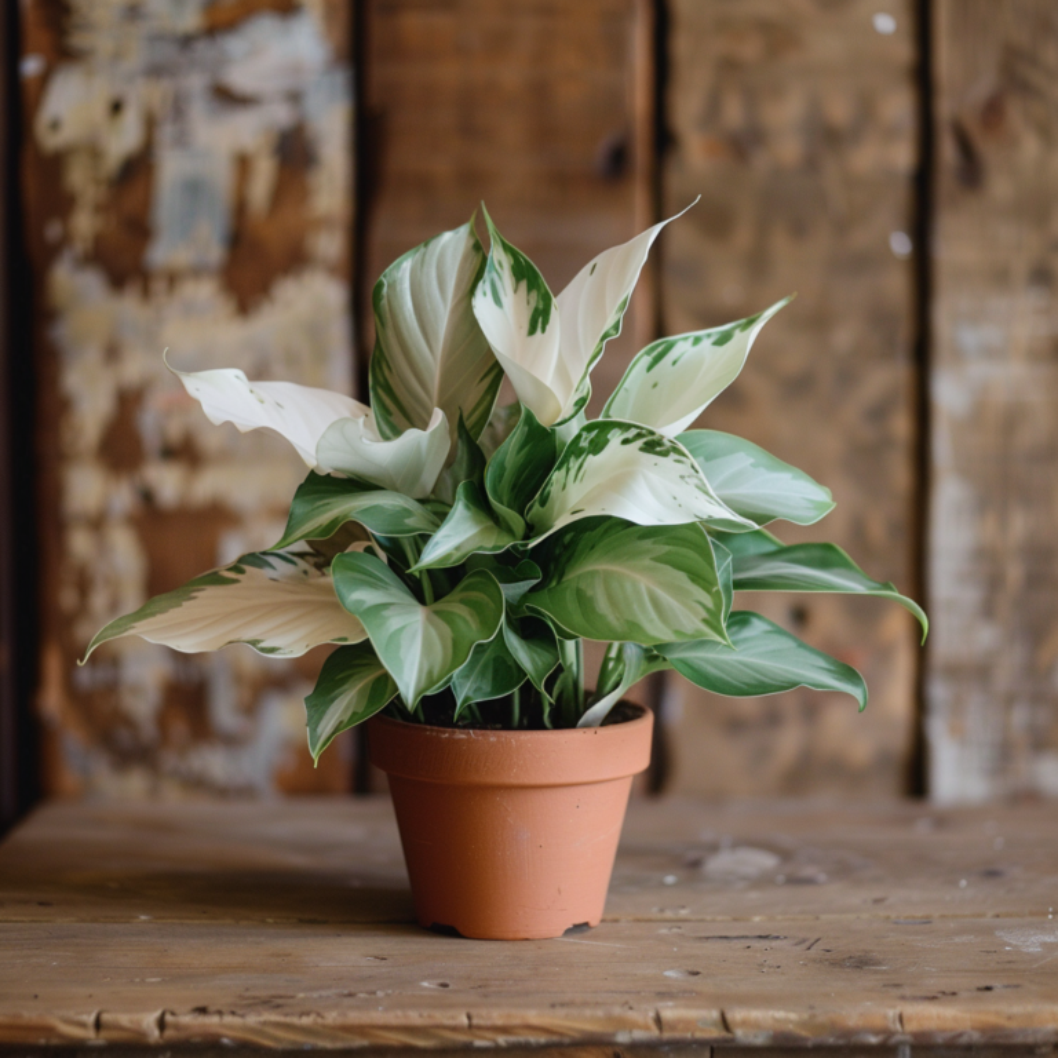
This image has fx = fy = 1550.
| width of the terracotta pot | 4.1 inches. |
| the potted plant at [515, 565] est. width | 14.7 inches. |
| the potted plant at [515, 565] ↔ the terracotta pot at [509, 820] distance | 4.7 inches. |
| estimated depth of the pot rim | 28.0 inches. |
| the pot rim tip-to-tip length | 5.1 inches. |
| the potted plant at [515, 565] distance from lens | 28.8 inches. |
